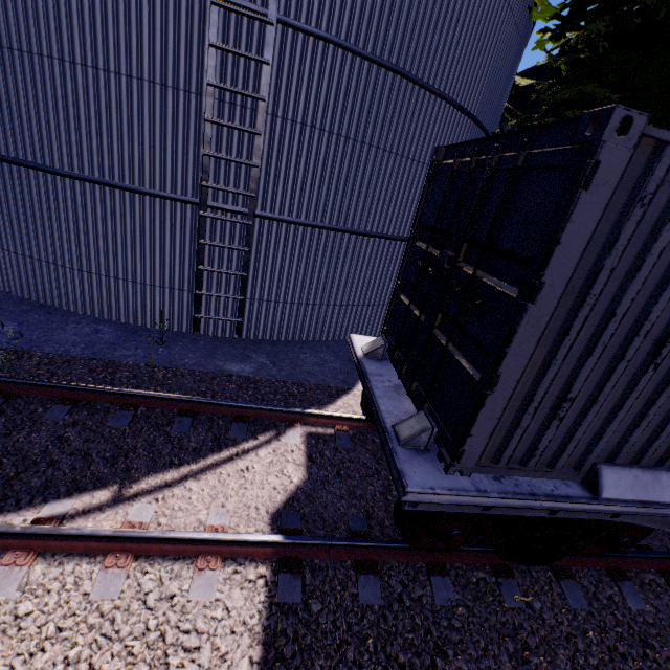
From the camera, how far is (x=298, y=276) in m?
7.59

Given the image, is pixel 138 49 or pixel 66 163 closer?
pixel 138 49

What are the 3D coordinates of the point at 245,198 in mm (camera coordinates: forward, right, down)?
(6562, -1753, -2676)

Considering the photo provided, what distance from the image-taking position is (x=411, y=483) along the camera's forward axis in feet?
8.65

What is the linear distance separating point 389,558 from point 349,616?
682 millimetres

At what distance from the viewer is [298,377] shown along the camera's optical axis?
267 inches

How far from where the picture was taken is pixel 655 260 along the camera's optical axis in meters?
2.22

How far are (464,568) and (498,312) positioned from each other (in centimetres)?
293

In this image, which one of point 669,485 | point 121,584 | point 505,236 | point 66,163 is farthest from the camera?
point 66,163

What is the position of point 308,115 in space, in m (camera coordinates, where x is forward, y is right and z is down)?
(6.25, -0.50, -4.09)

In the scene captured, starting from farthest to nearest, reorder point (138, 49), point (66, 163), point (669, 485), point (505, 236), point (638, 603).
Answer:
1. point (66, 163)
2. point (138, 49)
3. point (638, 603)
4. point (669, 485)
5. point (505, 236)

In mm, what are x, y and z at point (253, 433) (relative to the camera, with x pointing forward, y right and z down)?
(4840, -1172, 1429)

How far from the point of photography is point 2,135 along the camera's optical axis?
6.12 metres

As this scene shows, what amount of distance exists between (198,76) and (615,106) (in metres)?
6.26

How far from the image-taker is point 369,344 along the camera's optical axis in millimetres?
4676

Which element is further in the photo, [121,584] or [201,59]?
[201,59]

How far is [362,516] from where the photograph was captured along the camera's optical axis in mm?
3969

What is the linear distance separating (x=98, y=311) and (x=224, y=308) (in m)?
2.66

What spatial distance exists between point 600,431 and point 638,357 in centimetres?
72

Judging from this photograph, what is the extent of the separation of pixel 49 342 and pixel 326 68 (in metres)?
7.02

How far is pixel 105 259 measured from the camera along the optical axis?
678cm

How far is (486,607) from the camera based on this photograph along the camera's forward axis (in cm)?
336

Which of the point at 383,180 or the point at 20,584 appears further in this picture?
the point at 383,180
